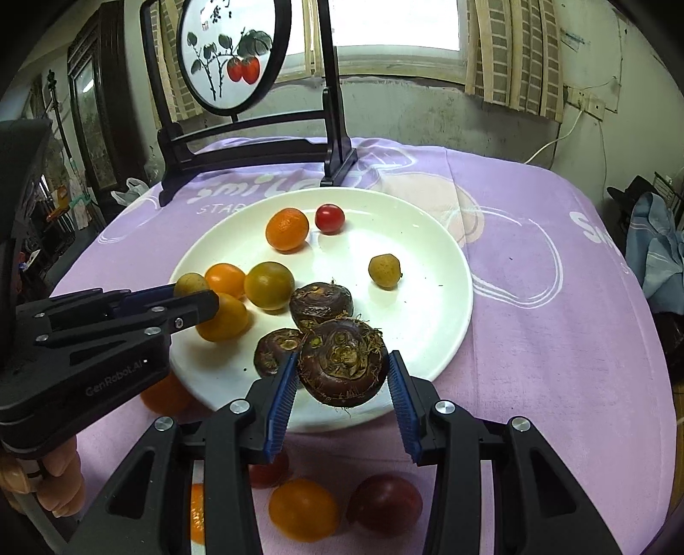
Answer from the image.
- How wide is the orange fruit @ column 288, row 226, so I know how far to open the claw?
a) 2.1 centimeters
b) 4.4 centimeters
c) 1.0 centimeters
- b) 4.4 centimeters
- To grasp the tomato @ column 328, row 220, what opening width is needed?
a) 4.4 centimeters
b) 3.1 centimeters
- b) 3.1 centimeters
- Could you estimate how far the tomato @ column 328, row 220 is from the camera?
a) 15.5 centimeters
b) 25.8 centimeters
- b) 25.8 centimeters
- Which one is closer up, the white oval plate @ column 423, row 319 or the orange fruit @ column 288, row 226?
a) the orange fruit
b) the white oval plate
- b) the white oval plate
